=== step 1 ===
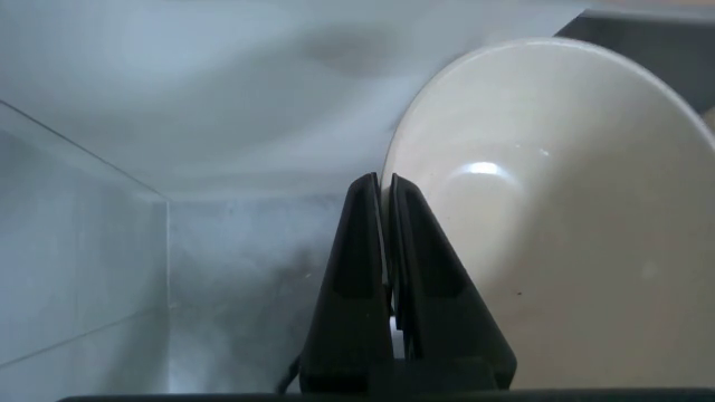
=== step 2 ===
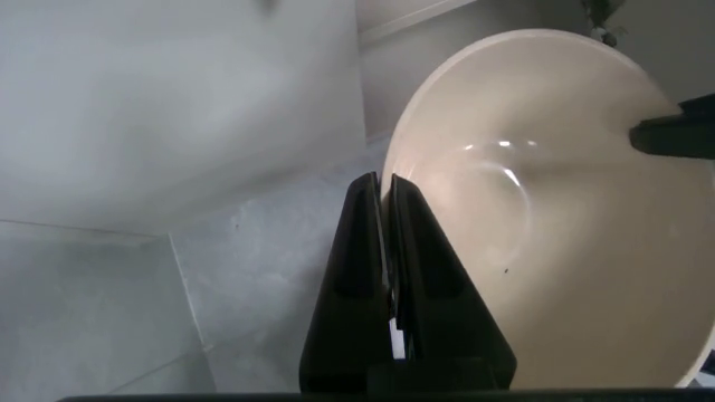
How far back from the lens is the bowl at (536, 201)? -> 173 mm
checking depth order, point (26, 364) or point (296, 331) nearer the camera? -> Point (26, 364)
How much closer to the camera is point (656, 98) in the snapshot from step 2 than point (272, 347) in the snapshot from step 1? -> 674 mm
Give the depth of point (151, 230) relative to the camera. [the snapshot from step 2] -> 564 mm
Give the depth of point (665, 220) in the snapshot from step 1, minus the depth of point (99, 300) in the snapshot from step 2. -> -357 mm
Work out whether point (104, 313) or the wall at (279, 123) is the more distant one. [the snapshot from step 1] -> Point (104, 313)
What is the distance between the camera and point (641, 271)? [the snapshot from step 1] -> 145 mm
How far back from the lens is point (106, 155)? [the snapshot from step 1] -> 375 mm
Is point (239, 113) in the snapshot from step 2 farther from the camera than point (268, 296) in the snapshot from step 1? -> No
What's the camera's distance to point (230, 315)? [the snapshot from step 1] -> 798 mm
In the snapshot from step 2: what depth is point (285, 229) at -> 711 mm
